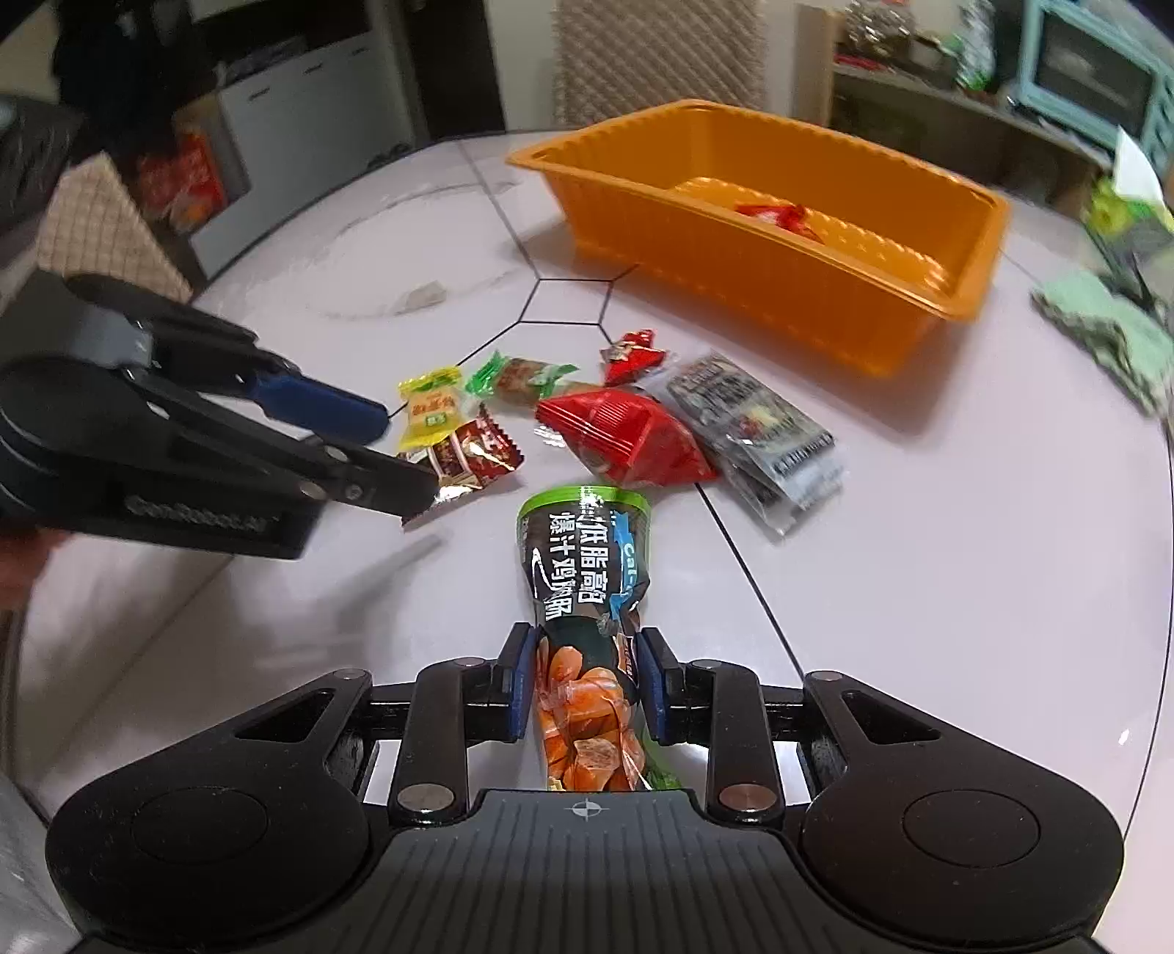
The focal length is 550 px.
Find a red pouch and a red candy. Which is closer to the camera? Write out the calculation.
Red pouch: pixel (617, 432), depth ≈ 17.6 cm
Red candy: pixel (633, 352), depth ≈ 22.9 cm
Depths: 17.6 < 22.9
Closer to the camera: red pouch
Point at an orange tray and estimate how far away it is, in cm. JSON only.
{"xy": [650, 160], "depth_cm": 35.2}
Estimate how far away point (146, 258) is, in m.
0.650
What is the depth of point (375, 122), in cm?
224.8
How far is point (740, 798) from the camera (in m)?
0.058
